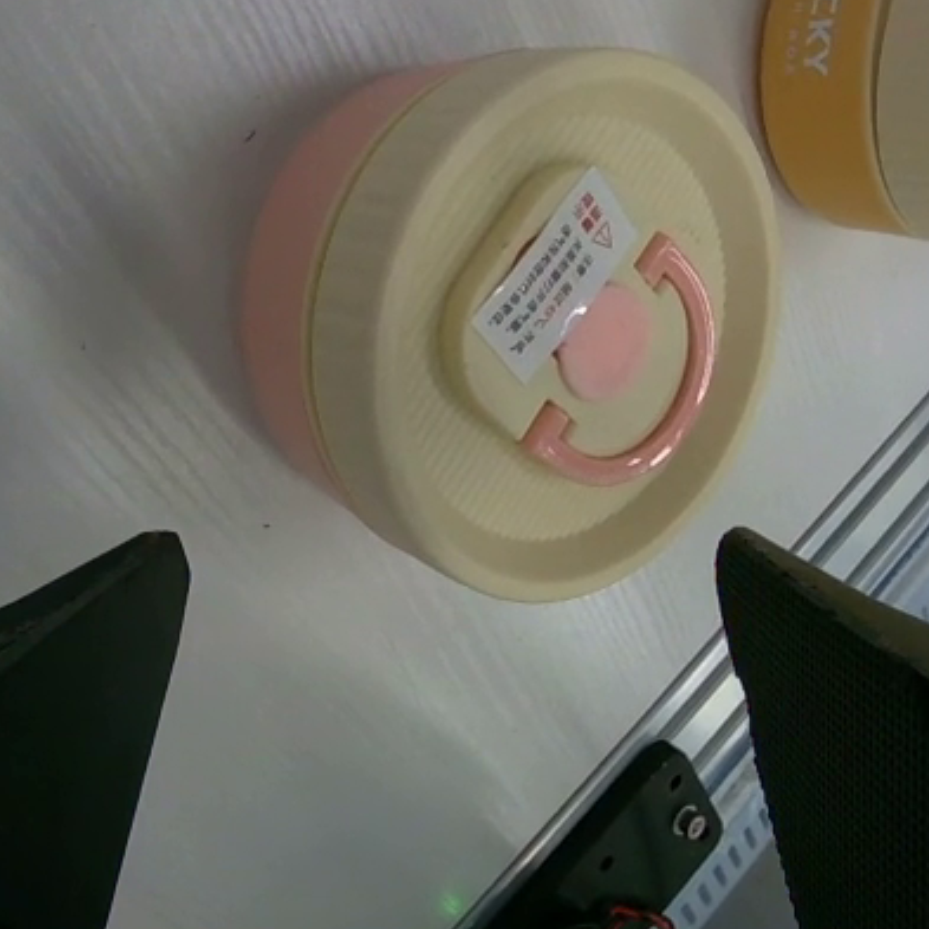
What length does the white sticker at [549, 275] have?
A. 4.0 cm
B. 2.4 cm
A. 4.0 cm
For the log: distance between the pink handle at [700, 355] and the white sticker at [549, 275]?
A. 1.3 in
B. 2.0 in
B. 2.0 in
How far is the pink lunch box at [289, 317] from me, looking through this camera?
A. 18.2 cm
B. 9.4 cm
A. 18.2 cm
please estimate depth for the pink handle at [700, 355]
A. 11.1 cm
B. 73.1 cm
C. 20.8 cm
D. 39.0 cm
C. 20.8 cm
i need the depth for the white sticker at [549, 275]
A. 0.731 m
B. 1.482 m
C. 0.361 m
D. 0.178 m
D. 0.178 m
